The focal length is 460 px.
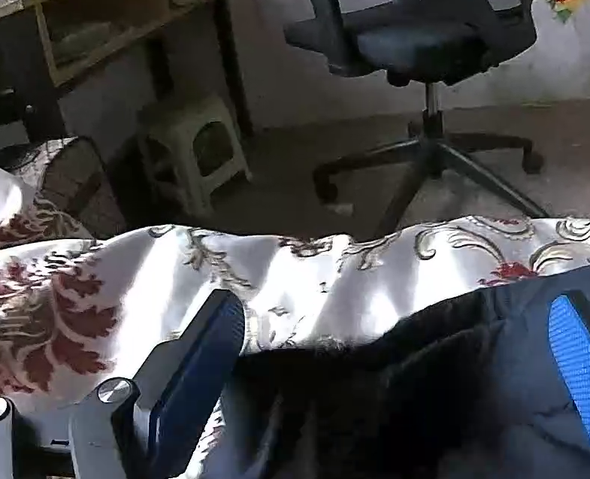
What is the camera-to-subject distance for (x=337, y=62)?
82.3 cm

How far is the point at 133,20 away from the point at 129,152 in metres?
0.597

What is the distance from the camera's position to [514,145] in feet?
3.863

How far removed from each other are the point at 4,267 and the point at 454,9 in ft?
2.505

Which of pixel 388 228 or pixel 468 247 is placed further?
pixel 388 228

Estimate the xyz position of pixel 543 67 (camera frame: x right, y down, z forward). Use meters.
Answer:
(0.920, -0.638, 1.470)

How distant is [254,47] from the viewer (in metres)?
1.589

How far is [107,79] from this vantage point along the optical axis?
1350 mm

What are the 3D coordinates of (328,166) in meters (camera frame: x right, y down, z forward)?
(0.089, -0.197, 1.247)

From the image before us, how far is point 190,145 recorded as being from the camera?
4.197ft

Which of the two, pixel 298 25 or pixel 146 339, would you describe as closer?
pixel 146 339

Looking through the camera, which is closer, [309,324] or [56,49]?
[309,324]

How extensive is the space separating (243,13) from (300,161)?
0.584 m

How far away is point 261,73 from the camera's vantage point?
1644mm

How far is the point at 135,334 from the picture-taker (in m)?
0.319

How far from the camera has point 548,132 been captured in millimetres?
1357

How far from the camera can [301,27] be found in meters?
0.921

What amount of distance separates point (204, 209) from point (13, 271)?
1027 millimetres

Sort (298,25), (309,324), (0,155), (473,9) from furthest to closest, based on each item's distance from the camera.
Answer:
(298,25) > (473,9) > (0,155) > (309,324)

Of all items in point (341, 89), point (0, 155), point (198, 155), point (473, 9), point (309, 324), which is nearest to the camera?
point (309, 324)

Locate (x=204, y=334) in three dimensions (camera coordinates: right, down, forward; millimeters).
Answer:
(-20, 21, 100)

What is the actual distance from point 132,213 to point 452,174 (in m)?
0.950

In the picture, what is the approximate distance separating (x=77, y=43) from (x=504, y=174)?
1131 mm
